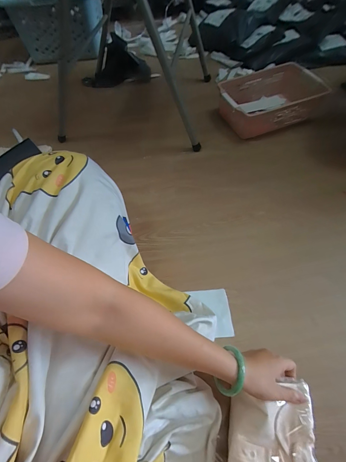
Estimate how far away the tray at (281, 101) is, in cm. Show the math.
Opposite edges: (220, 115), (326, 84)
True size ≈ 37.2 cm
Apparent size = √((326 − 220)² + (115 − 84)²) = 110 px
Focal length ≈ 230 px
Distance from the camera = focal length × true size ÷ apparent size = 230 × 37.2 ÷ 110 = 77.8 cm
